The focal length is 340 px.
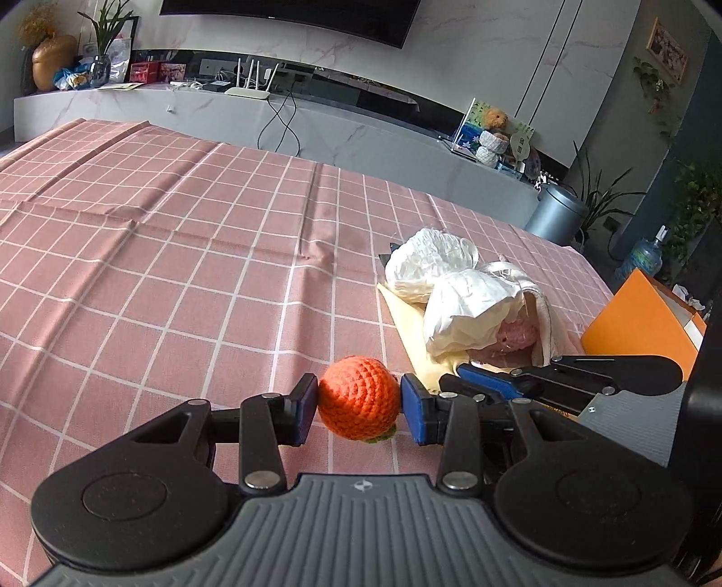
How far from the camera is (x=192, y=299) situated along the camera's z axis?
0.230 m

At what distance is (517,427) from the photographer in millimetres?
80

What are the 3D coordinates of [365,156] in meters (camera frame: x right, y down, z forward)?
(0.007, -0.661, 1.433)

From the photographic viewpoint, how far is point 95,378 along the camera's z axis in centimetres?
15.6

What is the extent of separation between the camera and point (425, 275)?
260 millimetres

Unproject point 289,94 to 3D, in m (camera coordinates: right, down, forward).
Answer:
(-0.358, -0.999, 1.375)

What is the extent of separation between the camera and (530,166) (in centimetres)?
161.2

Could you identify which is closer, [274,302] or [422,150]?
[274,302]

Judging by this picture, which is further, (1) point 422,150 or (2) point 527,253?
(1) point 422,150

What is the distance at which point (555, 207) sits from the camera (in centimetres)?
138.8

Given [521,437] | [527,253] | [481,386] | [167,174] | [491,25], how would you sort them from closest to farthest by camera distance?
1. [521,437]
2. [481,386]
3. [167,174]
4. [527,253]
5. [491,25]

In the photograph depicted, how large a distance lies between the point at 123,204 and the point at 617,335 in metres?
0.559

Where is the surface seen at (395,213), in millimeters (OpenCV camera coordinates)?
(43, -118, 442)

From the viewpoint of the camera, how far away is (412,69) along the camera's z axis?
4.492ft

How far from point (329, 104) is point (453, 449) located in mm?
1684

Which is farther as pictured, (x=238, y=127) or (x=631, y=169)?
(x=631, y=169)

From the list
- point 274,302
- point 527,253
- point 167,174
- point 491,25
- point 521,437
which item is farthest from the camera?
point 491,25

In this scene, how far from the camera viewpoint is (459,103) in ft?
4.855

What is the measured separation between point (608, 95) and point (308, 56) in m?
1.749

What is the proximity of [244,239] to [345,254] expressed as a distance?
0.100 meters

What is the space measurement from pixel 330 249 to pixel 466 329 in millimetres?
162

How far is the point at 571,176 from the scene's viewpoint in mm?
1699

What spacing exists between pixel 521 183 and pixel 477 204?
27.1 centimetres
